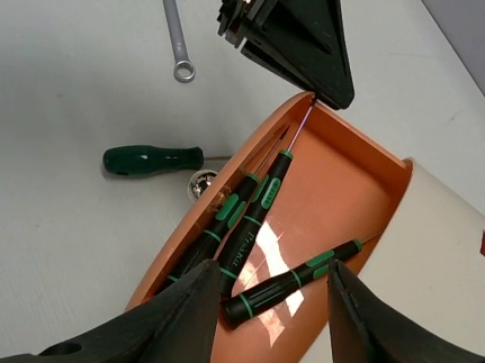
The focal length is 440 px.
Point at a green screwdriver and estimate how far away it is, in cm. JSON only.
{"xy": [265, 295], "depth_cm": 25.9}
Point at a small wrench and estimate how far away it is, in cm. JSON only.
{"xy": [185, 70], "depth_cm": 50.7}
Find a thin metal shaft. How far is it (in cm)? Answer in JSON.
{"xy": [305, 119], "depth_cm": 28.9}
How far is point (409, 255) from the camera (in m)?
0.221
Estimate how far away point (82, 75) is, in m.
0.478
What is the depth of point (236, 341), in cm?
25.5
